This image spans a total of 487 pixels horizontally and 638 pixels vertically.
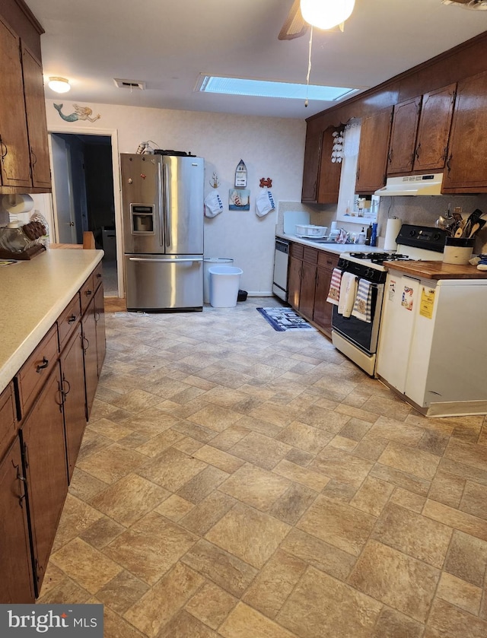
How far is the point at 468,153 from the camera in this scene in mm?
2881

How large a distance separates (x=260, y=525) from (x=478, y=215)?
257 cm

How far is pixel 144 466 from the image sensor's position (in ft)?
7.32

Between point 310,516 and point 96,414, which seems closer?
point 310,516

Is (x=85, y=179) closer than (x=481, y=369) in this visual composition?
No

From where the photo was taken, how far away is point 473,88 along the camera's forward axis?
282 cm

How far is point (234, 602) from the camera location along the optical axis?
1491 millimetres

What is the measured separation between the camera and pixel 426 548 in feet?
5.79

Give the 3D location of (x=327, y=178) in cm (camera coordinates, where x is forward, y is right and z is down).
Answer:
(535, 105, -176)

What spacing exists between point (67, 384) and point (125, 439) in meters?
0.71

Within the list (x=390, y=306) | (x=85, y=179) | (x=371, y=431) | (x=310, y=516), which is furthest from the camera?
(x=85, y=179)

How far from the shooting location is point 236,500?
6.58ft

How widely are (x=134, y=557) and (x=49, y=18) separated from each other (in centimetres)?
311

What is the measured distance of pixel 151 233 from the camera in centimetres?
493

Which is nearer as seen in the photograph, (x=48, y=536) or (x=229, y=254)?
(x=48, y=536)

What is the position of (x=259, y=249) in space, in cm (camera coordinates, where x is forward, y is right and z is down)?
(598, 22, -97)

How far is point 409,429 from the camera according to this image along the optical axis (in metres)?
2.70

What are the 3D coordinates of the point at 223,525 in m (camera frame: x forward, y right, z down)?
(1.85, -0.09, 0.89)

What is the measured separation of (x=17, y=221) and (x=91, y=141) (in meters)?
5.83

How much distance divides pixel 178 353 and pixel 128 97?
294cm

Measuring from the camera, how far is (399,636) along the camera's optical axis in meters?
1.40

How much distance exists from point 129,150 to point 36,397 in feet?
15.1

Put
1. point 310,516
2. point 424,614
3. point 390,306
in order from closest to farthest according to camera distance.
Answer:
point 424,614, point 310,516, point 390,306
